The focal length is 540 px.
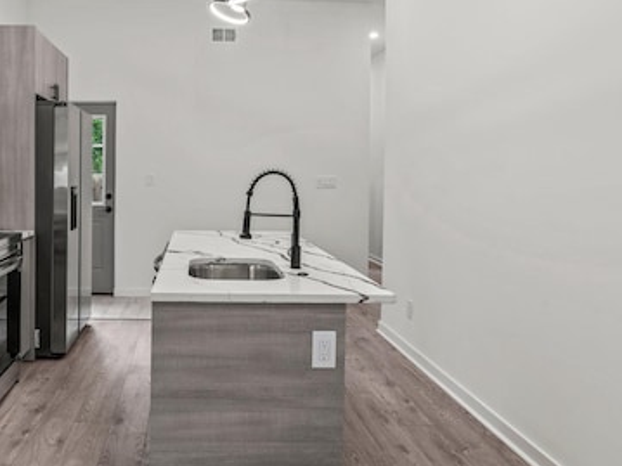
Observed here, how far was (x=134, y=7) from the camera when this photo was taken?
5188 mm

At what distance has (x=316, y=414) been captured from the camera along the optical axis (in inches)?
75.3

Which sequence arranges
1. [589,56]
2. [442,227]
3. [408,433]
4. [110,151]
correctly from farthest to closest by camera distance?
1. [110,151]
2. [442,227]
3. [408,433]
4. [589,56]

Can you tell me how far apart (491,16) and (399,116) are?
1.31 metres

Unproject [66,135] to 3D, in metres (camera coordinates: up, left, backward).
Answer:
(0.69, 1.74, -3.60)

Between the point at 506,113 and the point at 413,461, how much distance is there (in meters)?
1.74

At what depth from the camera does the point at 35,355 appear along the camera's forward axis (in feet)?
11.9

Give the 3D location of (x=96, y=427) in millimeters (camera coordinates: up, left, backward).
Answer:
(-995, 1111, -2751)

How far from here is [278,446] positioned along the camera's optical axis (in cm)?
189

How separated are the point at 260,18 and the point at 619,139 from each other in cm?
412

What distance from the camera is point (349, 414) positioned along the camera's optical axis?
314cm

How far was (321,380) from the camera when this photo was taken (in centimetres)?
191

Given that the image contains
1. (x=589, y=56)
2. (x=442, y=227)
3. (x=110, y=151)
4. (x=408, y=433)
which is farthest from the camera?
(x=110, y=151)

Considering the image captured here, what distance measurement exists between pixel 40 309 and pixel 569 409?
3111 millimetres

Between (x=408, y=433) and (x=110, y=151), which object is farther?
(x=110, y=151)

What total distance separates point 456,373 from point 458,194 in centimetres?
106

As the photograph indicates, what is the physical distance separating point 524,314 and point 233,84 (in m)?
3.73

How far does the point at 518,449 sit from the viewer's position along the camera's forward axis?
288 cm

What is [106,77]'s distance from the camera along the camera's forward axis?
5.19m

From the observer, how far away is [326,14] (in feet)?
18.5

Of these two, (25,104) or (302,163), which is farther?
(302,163)

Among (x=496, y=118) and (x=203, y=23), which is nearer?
(x=496, y=118)

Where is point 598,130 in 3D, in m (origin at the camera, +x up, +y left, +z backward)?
(0.41, -1.10, -2.32)
